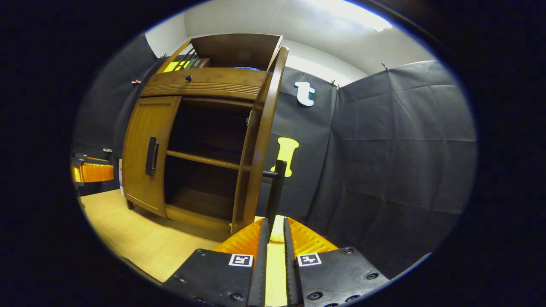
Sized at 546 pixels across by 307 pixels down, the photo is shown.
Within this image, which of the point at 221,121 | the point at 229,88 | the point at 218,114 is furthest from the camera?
the point at 221,121

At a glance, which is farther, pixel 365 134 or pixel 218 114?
pixel 365 134

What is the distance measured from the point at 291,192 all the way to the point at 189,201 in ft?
2.449

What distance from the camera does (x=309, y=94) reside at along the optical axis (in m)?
1.022

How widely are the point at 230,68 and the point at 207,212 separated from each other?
2.216 feet

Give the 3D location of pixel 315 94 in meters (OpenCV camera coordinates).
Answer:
(0.366, -0.615, 1.034)

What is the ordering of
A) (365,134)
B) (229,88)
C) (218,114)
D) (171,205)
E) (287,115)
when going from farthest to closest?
1. (287,115)
2. (365,134)
3. (218,114)
4. (171,205)
5. (229,88)

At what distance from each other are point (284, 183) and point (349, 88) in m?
1.070

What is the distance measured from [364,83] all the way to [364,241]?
124.4 cm

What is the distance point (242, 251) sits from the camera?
75 millimetres

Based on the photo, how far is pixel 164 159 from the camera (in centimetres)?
36.5

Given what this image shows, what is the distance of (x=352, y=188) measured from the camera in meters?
0.758

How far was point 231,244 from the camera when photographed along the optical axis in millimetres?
82

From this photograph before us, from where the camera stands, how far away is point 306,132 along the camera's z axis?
3.377 feet

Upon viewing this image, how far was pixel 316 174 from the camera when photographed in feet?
3.496

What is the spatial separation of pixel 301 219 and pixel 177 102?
1.264 metres

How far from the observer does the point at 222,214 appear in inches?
20.82

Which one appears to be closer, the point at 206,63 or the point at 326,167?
the point at 206,63

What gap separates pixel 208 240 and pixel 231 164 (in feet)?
1.373

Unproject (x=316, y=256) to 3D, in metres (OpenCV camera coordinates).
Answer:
(0.027, 0.070, 0.061)

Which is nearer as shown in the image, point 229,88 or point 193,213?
point 229,88

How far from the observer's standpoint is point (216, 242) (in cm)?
44.2

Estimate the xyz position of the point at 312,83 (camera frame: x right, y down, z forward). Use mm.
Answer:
(352, -746, 1031)
